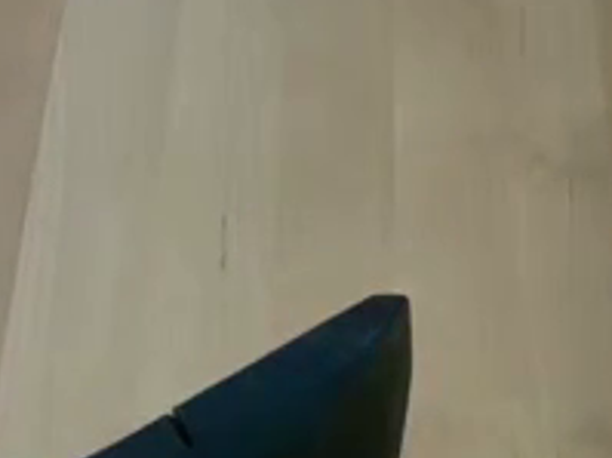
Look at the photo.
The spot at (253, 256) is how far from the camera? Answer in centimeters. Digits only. 41.0
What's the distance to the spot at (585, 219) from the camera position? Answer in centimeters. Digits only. 40.6
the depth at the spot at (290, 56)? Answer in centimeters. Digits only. 44.7
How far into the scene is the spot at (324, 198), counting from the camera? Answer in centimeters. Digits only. 41.8
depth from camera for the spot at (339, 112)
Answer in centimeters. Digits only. 43.3
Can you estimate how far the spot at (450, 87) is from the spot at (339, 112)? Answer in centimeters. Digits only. 4.9
